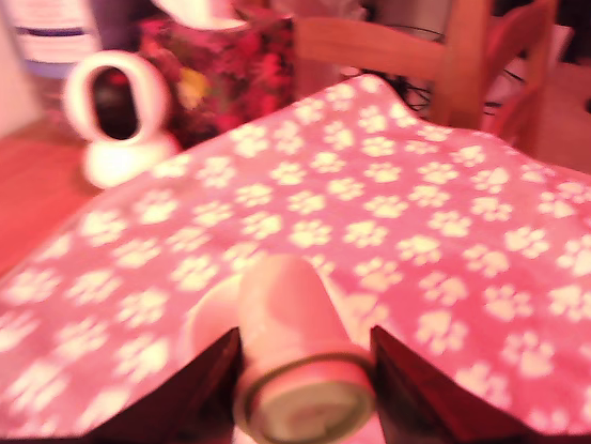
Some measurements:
Q: What's the distance from my viewpoint to the wooden chair near (475, 49), in millimeters?
A: Approx. 555 millimetres.
Q: Looking from the camera, how much further away is pixel (422, 132) than pixel (188, 192), in millimeters?
A: Approx. 98 millimetres.
Q: what depth is pixel (165, 55) at
I need it in millimeters.
A: Approx. 435 millimetres.
